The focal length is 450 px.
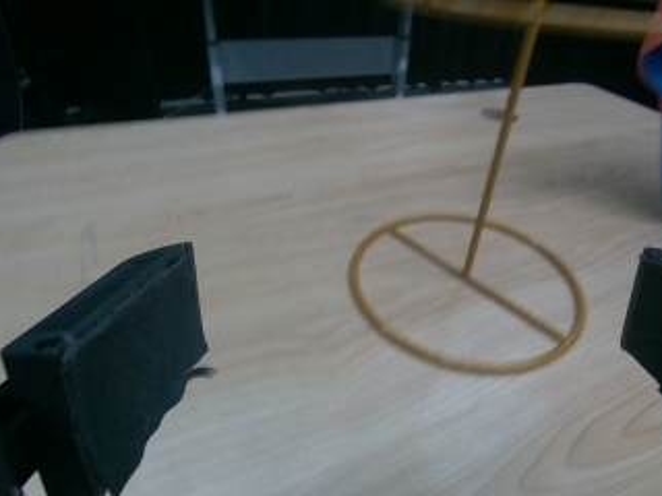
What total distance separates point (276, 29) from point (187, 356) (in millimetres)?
2028

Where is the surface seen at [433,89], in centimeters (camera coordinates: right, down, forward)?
(57.7, -88.8, 247.6)

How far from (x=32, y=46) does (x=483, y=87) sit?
215.3cm

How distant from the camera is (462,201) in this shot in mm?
392

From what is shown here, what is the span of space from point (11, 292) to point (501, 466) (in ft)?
0.981

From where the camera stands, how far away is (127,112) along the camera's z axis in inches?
66.62

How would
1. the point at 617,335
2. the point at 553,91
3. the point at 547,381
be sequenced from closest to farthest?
the point at 547,381, the point at 617,335, the point at 553,91

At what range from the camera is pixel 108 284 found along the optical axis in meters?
0.075

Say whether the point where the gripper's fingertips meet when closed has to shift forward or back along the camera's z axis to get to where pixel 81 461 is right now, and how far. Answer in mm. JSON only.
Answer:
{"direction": "back", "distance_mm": 51}

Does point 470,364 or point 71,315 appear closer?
point 71,315

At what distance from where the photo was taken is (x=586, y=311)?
280 millimetres

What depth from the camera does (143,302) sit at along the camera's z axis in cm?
7.3

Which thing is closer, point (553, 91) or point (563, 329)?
point (563, 329)

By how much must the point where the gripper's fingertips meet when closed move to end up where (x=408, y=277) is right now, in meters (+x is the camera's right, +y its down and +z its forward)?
(0.035, 0.013, 0.196)

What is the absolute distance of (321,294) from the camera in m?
0.294

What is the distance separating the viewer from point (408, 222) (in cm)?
36.2

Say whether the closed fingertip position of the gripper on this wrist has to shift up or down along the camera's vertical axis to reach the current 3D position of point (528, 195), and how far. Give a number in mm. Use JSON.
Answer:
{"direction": "up", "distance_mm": 57}

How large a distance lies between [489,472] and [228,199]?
283 mm

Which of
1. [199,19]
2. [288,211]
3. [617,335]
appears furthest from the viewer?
[199,19]

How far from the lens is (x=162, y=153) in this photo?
449mm

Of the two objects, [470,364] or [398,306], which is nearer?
[470,364]

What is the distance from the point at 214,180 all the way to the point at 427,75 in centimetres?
230.9

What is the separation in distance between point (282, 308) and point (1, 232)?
22.0 centimetres

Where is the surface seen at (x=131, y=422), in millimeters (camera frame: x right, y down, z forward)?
(-30, 27, 71)

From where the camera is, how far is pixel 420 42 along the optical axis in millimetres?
2303

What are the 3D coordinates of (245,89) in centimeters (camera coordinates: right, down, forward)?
(-39.6, -73.9, 213.8)

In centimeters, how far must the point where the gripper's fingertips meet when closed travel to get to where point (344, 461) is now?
13.1
